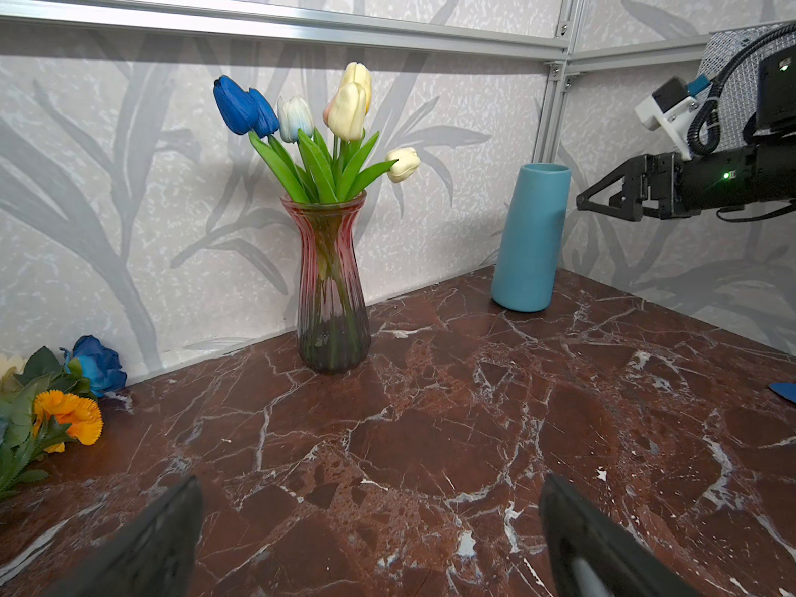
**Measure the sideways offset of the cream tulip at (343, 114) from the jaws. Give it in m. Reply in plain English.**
About 0.019 meters to the left, I think.

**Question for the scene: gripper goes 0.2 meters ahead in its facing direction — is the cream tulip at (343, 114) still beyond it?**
Yes.

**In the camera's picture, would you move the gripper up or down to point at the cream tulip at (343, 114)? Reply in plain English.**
Up from the camera's view.

